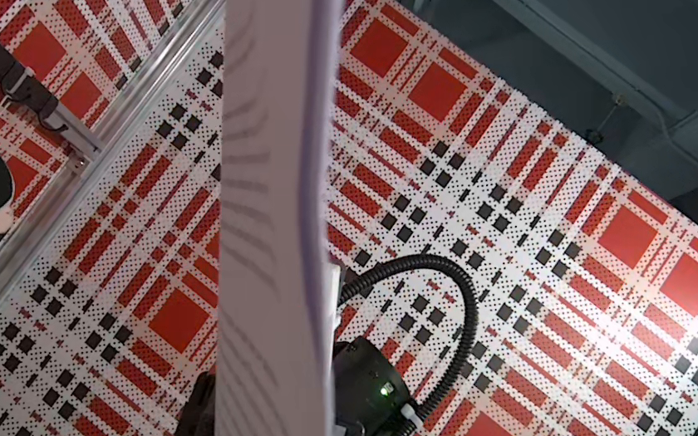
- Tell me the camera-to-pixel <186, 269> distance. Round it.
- That's 34 inches.
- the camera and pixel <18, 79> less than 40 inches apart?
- Yes
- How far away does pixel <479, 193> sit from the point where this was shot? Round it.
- About 35 inches.
